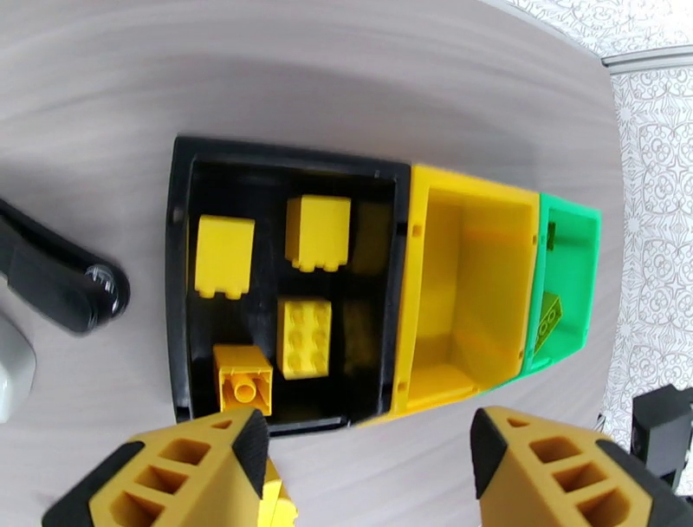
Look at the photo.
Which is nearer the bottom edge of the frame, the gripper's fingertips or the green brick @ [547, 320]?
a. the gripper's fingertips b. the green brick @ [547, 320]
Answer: a
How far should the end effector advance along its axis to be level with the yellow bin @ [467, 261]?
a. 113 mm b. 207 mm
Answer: b
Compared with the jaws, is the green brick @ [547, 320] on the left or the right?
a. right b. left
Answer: a
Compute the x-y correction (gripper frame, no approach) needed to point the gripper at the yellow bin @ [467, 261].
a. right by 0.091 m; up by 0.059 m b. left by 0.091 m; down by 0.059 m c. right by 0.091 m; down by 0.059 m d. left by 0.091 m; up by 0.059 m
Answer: c
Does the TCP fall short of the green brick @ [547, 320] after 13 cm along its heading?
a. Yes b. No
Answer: a
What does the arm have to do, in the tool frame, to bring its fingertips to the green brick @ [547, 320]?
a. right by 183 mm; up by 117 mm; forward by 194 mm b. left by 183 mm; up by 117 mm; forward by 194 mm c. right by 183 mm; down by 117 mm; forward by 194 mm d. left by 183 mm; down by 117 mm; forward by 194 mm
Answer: c
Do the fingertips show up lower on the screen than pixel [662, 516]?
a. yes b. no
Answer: b
